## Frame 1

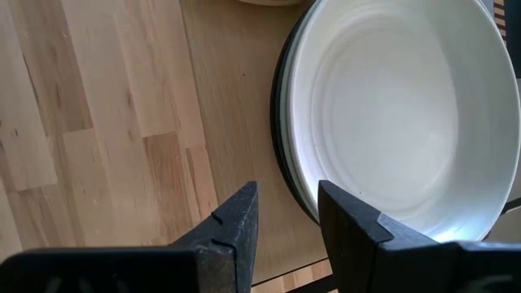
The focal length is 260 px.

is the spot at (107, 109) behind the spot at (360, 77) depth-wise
yes
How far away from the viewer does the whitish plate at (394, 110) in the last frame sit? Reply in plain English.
The camera sees the whitish plate at (394, 110) in the last frame at a depth of 19.1 cm.
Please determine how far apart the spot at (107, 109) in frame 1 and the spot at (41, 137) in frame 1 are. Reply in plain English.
The segment joining the spot at (107, 109) in frame 1 and the spot at (41, 137) in frame 1 has a length of 6.7 cm.
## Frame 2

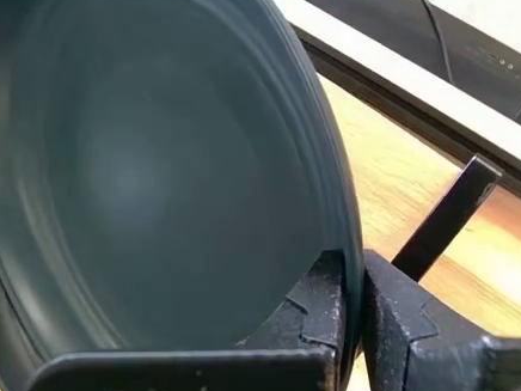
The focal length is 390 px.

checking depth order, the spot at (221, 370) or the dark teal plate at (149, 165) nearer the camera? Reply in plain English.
Measured from the camera, the closer of the spot at (221, 370) and the dark teal plate at (149, 165) is the spot at (221, 370).
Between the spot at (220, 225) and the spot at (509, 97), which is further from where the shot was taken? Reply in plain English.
Of the spot at (509, 97) and the spot at (220, 225), the one farther from the camera is the spot at (509, 97).
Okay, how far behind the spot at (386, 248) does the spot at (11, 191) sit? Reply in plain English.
With the spot at (386, 248) set to zero depth, the spot at (11, 191) sits at 3.2 cm.
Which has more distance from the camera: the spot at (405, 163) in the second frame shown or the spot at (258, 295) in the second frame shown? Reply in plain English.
Of the spot at (258, 295) in the second frame shown and the spot at (405, 163) in the second frame shown, the more remote from the camera is the spot at (405, 163) in the second frame shown.
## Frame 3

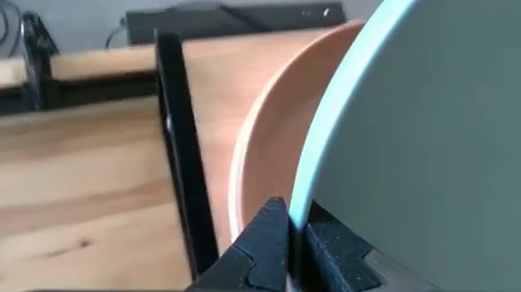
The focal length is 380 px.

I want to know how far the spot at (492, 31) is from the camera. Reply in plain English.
The image puts the spot at (492, 31) at a depth of 10.4 cm.
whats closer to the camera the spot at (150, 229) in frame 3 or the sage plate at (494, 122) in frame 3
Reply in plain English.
When the spot at (150, 229) in frame 3 and the sage plate at (494, 122) in frame 3 are compared by distance to the camera, the closer is the sage plate at (494, 122) in frame 3.
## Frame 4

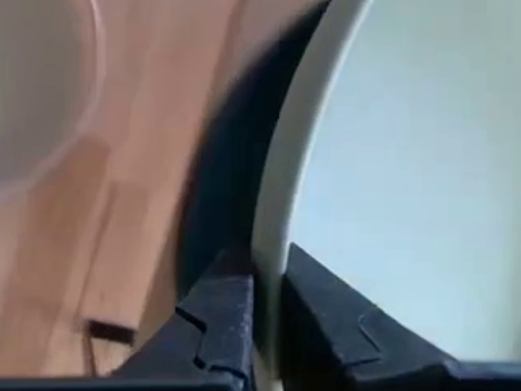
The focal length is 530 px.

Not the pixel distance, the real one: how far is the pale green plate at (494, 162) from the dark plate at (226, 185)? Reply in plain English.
Taking depth into account, the pale green plate at (494, 162) and the dark plate at (226, 185) are 20.5 cm apart.
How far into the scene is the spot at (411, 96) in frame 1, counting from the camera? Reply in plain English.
The camera sees the spot at (411, 96) in frame 1 at a depth of 19.6 cm.
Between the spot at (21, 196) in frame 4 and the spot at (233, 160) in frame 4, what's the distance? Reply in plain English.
Straight-line distance, the spot at (21, 196) in frame 4 to the spot at (233, 160) in frame 4: 13.5 cm.
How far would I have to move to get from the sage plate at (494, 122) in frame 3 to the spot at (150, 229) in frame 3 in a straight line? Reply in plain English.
Taking depth into account, the sage plate at (494, 122) in frame 3 and the spot at (150, 229) in frame 3 are 27.3 cm apart.
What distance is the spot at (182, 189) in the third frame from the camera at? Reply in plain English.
Looking through the camera, the spot at (182, 189) in the third frame is about 16.0 cm away.
